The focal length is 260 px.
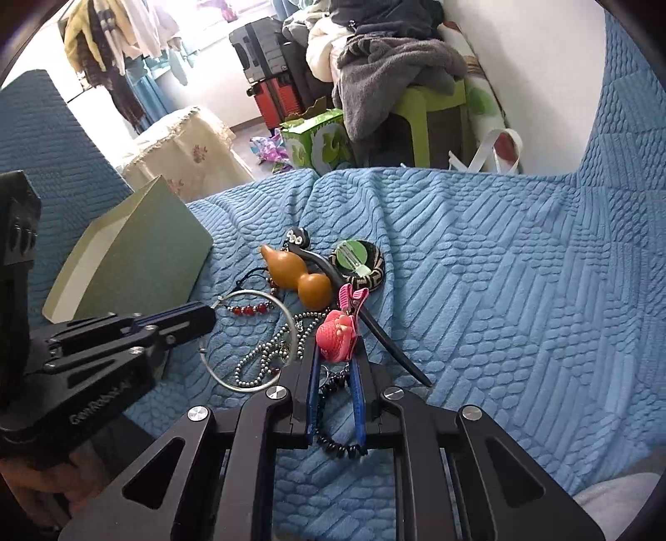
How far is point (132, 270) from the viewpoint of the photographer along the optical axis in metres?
0.173

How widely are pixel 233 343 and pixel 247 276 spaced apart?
2.56 inches

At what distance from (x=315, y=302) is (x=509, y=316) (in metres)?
0.149

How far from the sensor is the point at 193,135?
563mm

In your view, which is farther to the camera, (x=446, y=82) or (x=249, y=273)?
(x=446, y=82)

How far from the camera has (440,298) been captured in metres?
0.180

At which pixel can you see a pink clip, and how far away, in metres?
(338, 333), 0.106 metres

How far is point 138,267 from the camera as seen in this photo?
180mm

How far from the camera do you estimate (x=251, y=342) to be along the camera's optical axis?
194 millimetres

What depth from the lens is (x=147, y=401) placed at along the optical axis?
183 millimetres

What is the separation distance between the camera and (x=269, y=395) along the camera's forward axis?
0.251 feet

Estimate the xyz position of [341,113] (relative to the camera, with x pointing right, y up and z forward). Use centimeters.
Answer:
(3.3, 48.0, 63.8)

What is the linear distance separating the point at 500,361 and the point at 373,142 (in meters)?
0.639

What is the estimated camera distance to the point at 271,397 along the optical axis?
7.6 centimetres

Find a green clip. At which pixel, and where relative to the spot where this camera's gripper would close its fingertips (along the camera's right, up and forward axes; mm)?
[358, 262], offset (21, 48, 71)

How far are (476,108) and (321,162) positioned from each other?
470 mm

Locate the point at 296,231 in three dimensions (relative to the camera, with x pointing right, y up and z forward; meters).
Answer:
(-0.030, 0.041, 0.224)

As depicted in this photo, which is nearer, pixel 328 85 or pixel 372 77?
pixel 372 77

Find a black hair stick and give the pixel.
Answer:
(366, 321)

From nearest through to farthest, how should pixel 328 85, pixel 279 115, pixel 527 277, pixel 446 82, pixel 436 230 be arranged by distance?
pixel 527 277
pixel 436 230
pixel 446 82
pixel 328 85
pixel 279 115
